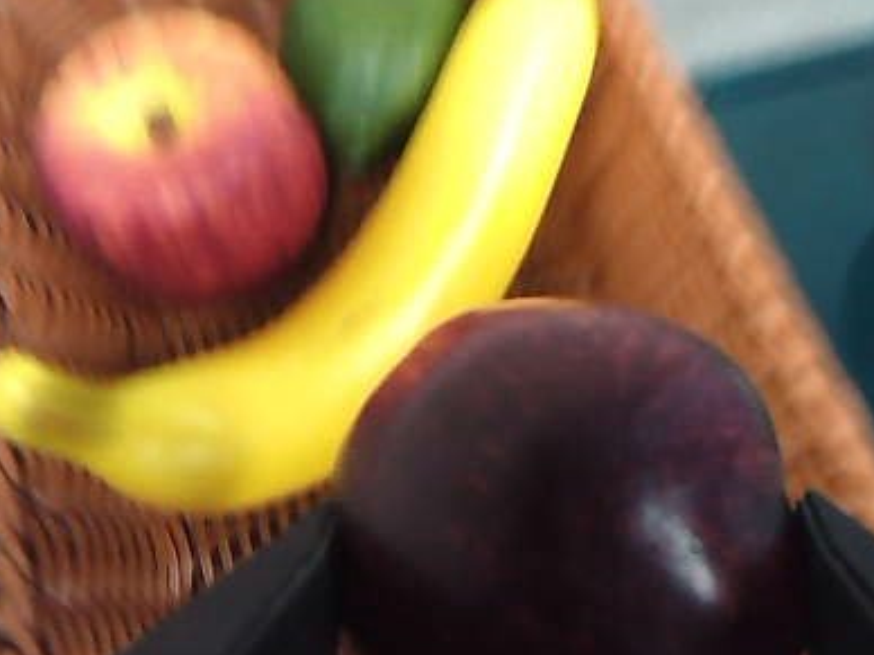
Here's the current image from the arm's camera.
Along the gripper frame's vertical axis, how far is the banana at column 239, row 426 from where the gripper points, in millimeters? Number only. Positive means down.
42

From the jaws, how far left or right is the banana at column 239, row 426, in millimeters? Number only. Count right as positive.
-78

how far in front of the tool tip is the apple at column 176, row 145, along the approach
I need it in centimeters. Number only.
14.4

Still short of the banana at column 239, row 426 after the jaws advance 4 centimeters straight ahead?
yes

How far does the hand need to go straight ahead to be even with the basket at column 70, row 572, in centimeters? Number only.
8.6

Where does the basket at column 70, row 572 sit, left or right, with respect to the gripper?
left

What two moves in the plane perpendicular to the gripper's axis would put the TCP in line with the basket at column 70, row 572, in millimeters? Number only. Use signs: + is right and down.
(-113, 69)

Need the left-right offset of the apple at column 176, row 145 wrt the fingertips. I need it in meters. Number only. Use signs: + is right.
-0.099

